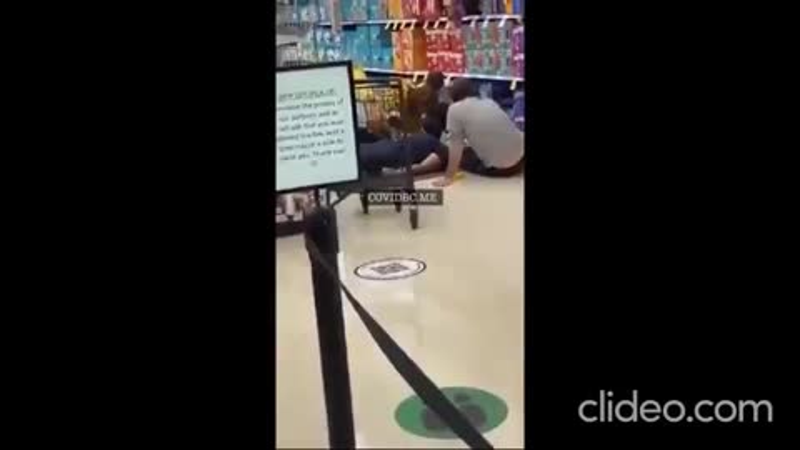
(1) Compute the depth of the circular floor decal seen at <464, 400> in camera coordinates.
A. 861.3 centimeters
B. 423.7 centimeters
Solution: B.
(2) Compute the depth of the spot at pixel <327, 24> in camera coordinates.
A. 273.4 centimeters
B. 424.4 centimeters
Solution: B.
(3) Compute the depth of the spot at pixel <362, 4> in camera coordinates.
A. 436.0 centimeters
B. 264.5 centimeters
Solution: A.
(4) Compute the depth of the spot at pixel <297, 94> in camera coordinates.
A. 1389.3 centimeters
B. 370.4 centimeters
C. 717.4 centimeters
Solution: B.
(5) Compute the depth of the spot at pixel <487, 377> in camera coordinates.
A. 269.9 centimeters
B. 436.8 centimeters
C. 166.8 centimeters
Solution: B.
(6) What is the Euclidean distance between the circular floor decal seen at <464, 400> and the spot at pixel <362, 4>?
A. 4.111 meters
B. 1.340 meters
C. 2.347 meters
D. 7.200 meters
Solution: B.
